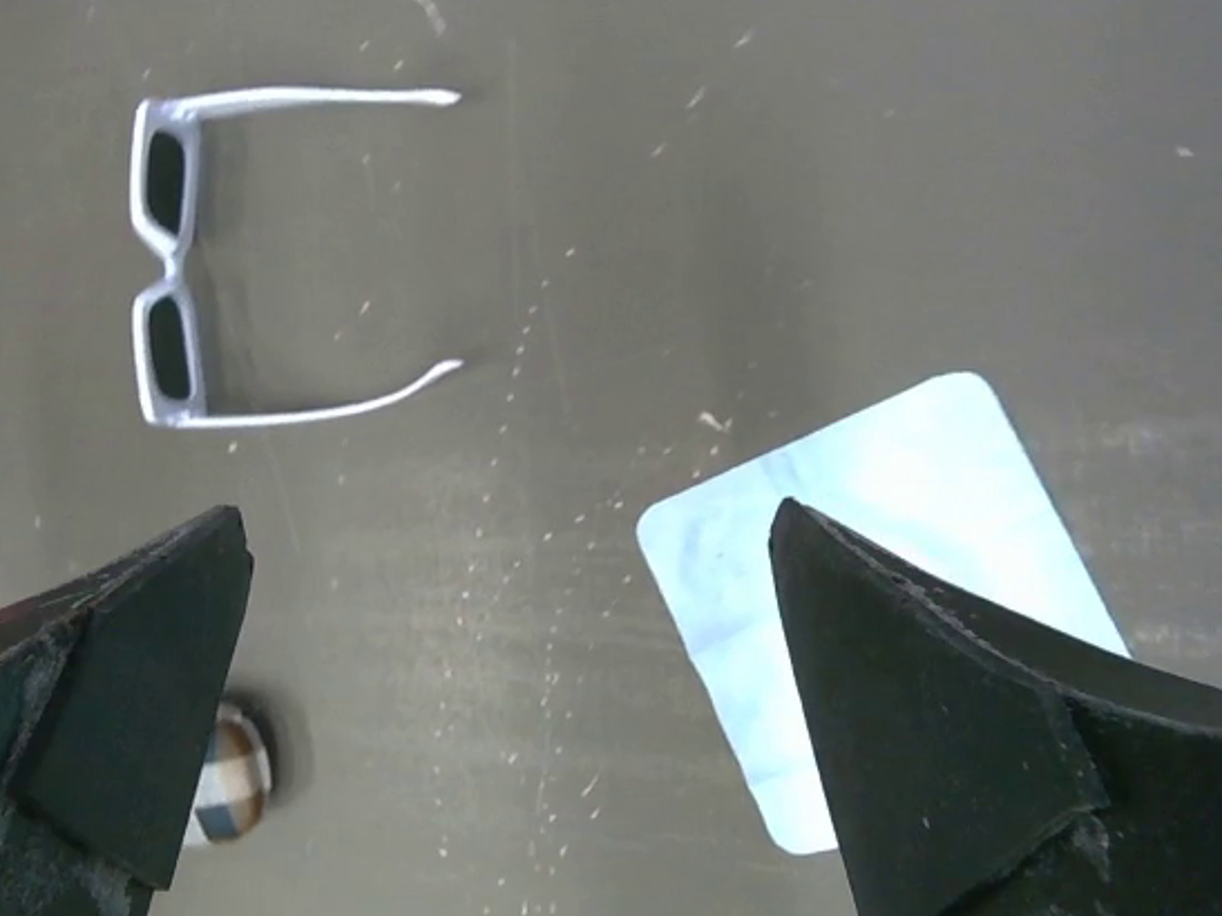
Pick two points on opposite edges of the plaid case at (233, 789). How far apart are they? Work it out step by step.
Physical size ~ 5.3 cm
Opposite edges: (220, 842), (252, 721)
Size in pixels = sqrt((252 - 220)**2 + (842 - 721)**2) = 125 px
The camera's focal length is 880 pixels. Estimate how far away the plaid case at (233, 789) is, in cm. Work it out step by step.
Depth = focal length * physical size / size in pixels = 880 * 5.3 / 125 = 37.3 cm
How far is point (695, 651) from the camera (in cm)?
33.4
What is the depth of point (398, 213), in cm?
38.2
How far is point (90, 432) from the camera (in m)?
0.46
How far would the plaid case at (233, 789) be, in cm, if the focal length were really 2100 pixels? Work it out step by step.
Depth = focal length * physical size / size in pixels = 2100 * 5.3 / 125 = 89.0 cm
